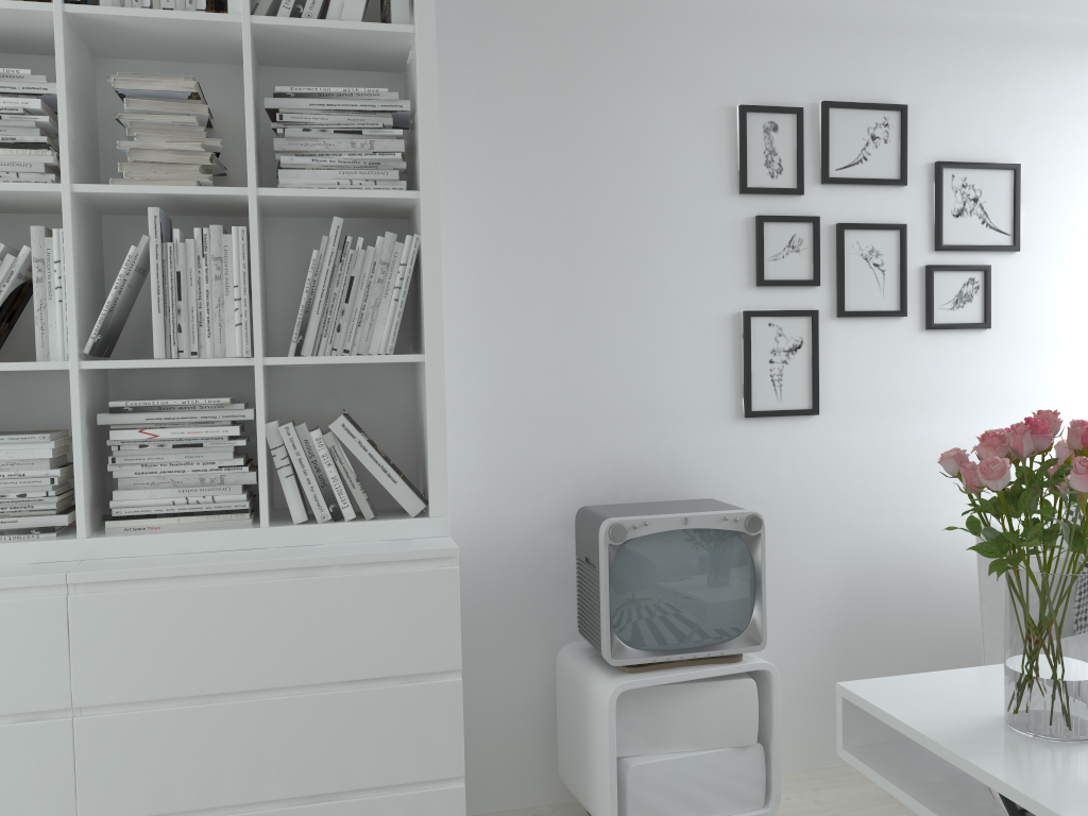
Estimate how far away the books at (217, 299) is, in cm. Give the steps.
Opposite edges: (216, 225), (219, 357)
True size: about 30.8 cm
Size in pixels = sqrt((219 - 216)^2 + (357 - 225)^2) = 132 px
Focal length: about 940 px
Distance from the camera = focal length * true size / size in pixels = 940 * 30.8 / 132 = 219.3 cm
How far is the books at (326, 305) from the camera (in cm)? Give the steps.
Opposite edges: (342, 240), (316, 355)
True size: about 28.5 cm
Size in pixels = sqrt((342 - 316)^2 + (355 - 240)^2) = 118 px
Distance from the camera = focal length * true size / size in pixels = 940 * 28.5 / 118 = 227.0 cm
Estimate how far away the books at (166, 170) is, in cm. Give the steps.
Opposite edges: (118, 169), (212, 171)
True size: about 22.0 cm
Size in pixels = sqrt((212 - 118)^2 + (171 - 169)^2) = 94 px
Distance from the camera = focal length * true size / size in pixels = 940 * 22.0 / 94 = 220.0 cm
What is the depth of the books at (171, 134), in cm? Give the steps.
Opposite edges: (126, 132), (206, 134)
True size: about 18.8 cm
Size in pixels = sqrt((206 - 126)^2 + (134 - 132)^2) = 80 px
Distance from the camera = focal length * true size / size in pixels = 940 * 18.8 / 80 = 220.9 cm
